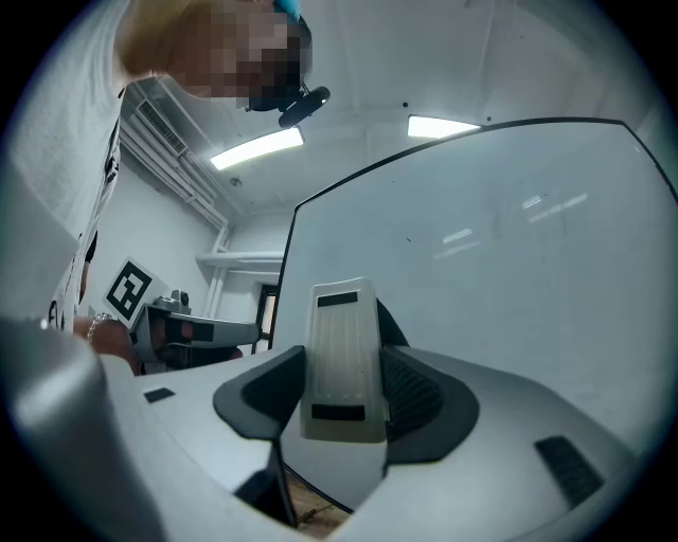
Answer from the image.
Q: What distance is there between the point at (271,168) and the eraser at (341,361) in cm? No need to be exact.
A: 278 cm
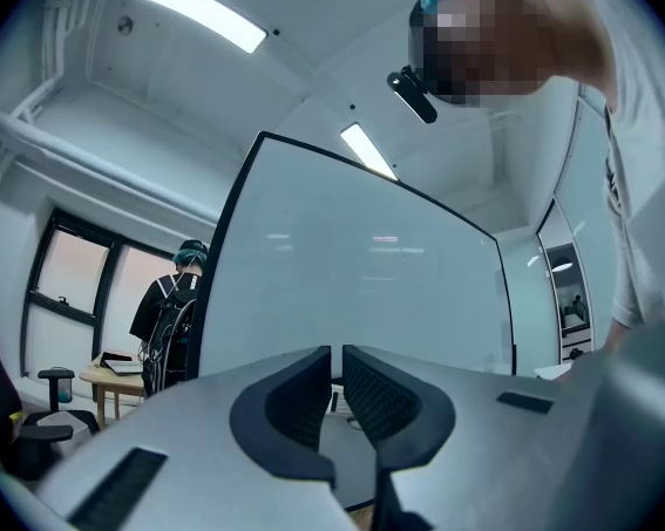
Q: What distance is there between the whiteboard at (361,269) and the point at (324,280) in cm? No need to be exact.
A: 9 cm
